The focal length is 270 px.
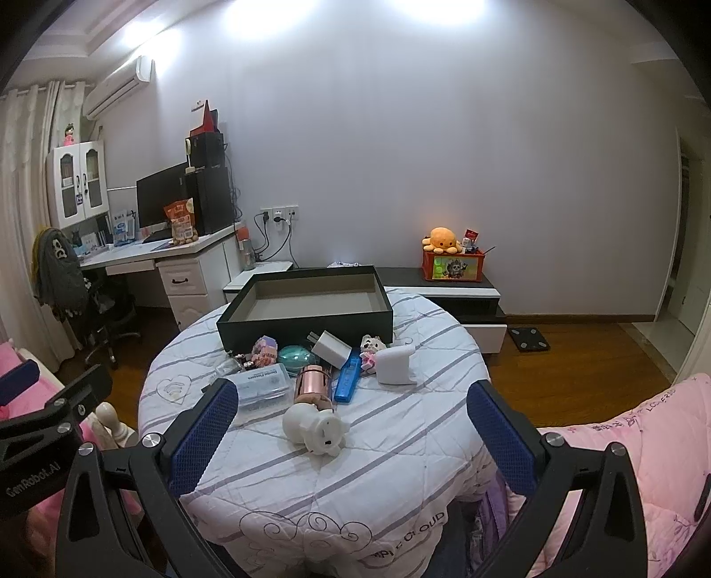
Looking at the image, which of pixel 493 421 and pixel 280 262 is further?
pixel 280 262

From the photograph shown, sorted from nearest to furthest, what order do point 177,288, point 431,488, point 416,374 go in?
point 431,488 < point 416,374 < point 177,288

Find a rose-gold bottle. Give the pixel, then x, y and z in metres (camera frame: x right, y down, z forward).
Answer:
(313, 384), at (-0.044, 0.095, 0.314)

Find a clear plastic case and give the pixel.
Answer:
(262, 386)

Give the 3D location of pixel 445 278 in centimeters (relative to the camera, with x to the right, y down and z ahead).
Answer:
(51.0, -13.9, 141.5)

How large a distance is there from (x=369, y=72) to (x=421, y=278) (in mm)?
1238

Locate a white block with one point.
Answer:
(392, 364)

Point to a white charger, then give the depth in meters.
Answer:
(331, 347), 0.380 meters

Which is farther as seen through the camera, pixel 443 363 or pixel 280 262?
pixel 280 262

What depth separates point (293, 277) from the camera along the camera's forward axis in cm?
61.1

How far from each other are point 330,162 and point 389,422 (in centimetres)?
145.5

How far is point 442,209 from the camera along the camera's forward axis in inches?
57.35

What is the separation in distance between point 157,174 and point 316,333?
5.773 feet

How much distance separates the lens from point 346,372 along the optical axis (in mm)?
365

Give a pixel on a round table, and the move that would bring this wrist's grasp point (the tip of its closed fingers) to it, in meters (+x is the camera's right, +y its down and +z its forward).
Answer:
[399,467], offset (0.048, 0.128, 0.110)

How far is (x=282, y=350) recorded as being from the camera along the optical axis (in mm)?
397

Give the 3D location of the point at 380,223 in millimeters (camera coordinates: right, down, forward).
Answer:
(175, -471, 1534)

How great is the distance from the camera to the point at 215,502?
199 millimetres

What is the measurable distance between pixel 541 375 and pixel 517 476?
157.8cm

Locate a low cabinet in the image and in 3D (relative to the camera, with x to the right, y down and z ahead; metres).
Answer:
(445, 288), at (0.482, -0.084, 1.340)

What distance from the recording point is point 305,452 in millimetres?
263

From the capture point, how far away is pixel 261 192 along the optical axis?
150.6 centimetres

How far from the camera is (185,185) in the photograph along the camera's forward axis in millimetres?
1176
